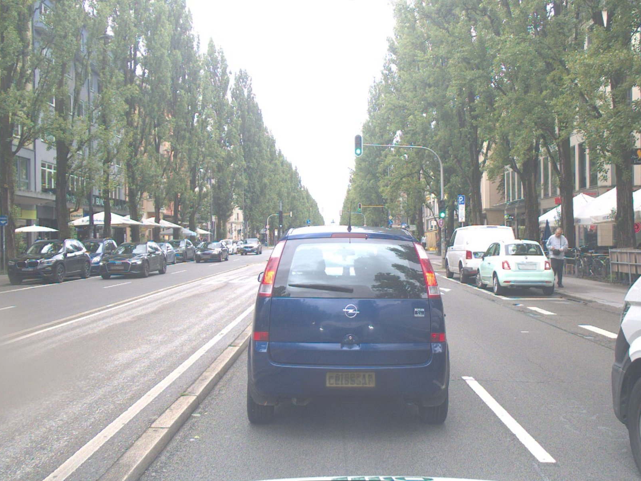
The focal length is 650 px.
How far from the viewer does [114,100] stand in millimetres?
41777

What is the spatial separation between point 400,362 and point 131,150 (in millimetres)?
45703

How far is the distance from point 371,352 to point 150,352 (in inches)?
167

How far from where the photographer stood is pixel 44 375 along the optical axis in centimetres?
682

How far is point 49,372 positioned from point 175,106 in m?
64.2

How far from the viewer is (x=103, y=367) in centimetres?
718

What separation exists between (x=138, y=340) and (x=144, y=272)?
1957cm

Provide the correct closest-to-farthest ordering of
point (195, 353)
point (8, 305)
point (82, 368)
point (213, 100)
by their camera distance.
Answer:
point (82, 368) < point (195, 353) < point (8, 305) < point (213, 100)

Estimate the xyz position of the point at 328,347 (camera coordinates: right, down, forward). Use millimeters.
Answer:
(64, 773, 4894)

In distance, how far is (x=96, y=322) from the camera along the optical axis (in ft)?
37.4

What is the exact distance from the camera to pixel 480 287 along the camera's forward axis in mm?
20009

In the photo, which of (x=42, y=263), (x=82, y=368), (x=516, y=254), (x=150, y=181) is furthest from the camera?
(x=150, y=181)

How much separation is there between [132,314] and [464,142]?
3512 centimetres

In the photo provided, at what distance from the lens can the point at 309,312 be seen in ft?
16.2

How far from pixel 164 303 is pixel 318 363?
1027 centimetres

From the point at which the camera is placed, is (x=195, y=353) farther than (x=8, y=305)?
No

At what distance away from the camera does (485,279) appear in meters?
19.7

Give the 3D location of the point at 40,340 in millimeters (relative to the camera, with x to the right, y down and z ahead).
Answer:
(-4018, 1363, 9486)

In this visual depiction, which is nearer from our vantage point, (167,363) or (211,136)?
(167,363)

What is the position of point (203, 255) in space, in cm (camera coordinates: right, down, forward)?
(-824, 101, 4615)

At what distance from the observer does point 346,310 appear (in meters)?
4.91

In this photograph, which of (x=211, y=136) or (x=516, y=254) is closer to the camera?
(x=516, y=254)

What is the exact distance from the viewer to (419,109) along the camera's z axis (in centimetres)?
5143
